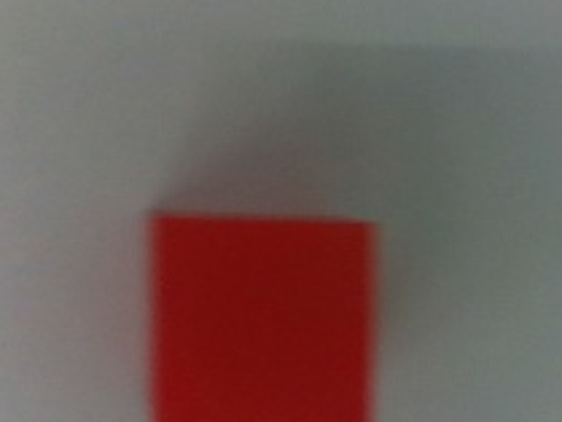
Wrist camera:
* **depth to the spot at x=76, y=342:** 30.6 centimeters
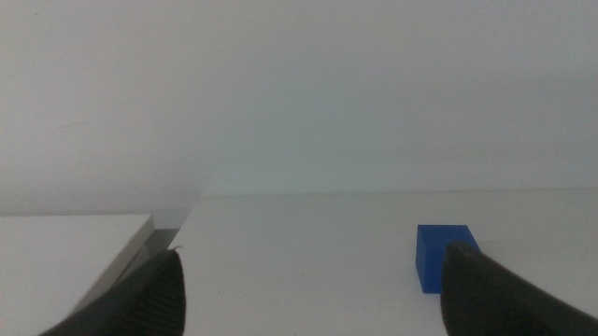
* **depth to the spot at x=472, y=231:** 52.8 centimeters
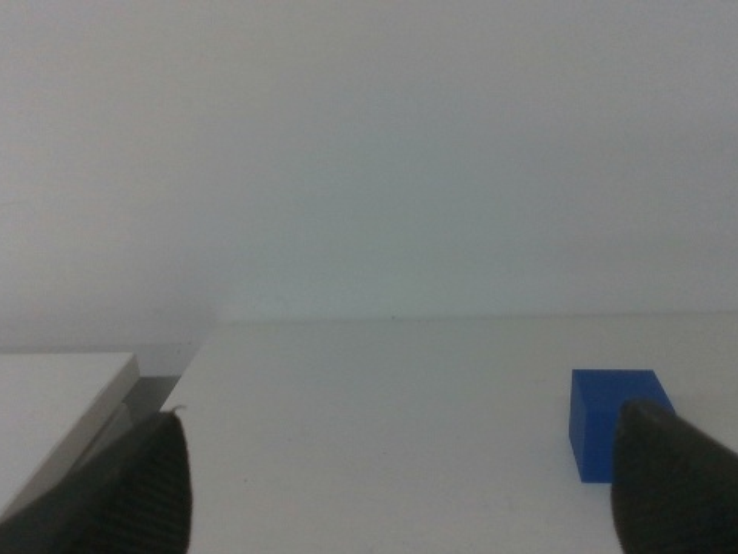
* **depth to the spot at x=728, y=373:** 53.0 centimeters
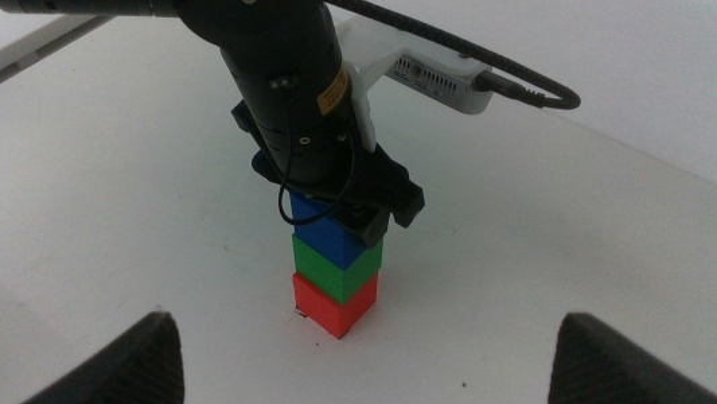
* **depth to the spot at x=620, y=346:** 10.2 centimeters
